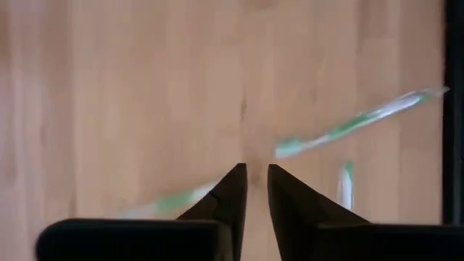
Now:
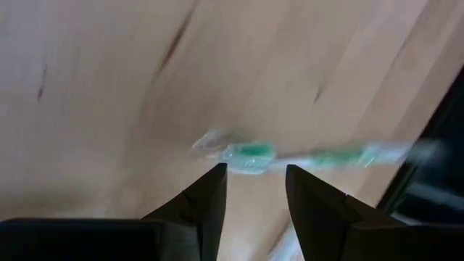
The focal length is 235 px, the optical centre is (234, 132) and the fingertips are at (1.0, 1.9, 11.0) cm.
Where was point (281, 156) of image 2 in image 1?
[309, 139]
